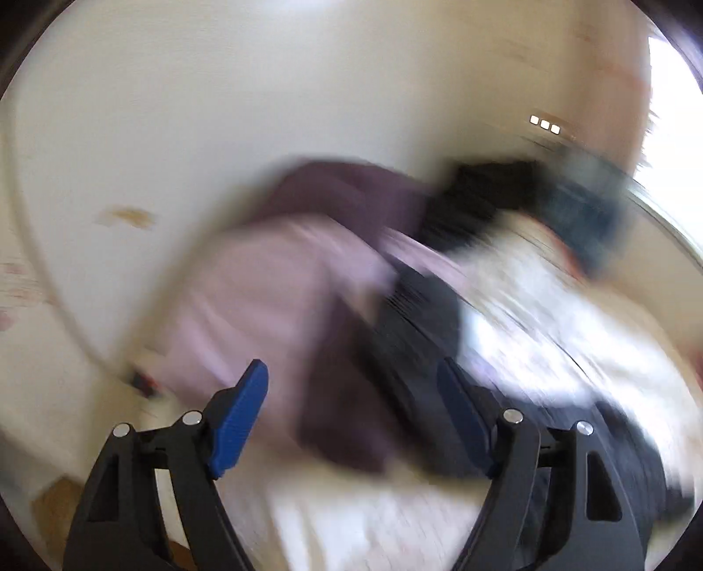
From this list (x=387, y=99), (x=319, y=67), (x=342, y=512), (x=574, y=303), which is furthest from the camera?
(x=574, y=303)

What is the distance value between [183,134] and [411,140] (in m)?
0.569

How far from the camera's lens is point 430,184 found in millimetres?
698

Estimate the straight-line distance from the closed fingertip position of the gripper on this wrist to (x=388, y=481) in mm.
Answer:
219

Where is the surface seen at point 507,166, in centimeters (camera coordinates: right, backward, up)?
(54.3, -75.4, 45.3)

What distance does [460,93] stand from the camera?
663 mm

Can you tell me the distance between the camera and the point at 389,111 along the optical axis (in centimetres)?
50.9

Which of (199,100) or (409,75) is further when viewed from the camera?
(409,75)

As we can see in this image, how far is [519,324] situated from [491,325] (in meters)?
0.102

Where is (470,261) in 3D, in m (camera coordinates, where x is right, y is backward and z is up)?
(0.315, -0.669, 0.092)

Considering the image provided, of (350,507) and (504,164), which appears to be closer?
(350,507)

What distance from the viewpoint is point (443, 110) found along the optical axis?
645mm

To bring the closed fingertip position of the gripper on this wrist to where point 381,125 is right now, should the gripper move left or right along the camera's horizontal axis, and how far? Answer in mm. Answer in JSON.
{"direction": "right", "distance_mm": 65}

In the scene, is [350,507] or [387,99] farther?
[387,99]

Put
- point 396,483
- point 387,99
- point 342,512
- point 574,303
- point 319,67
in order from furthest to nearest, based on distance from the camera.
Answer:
point 574,303
point 387,99
point 319,67
point 396,483
point 342,512

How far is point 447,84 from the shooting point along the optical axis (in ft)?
1.946

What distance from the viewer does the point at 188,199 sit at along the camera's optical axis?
11.36 inches

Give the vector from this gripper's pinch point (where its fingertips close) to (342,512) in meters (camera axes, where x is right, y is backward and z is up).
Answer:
(-0.011, -0.082, -0.189)

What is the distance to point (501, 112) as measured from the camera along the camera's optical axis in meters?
0.806

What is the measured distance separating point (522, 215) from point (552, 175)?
270 millimetres

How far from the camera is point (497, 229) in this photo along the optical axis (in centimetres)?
70.5

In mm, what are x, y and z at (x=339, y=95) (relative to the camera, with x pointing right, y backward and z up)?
(-25, -395, 367)

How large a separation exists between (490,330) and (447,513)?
0.421 m

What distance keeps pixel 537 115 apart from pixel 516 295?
780 millimetres

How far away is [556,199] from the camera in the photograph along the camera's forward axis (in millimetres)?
743

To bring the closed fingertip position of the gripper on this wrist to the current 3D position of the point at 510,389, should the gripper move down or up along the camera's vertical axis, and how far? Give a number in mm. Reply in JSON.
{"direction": "down", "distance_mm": 152}

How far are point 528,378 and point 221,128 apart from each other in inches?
28.06
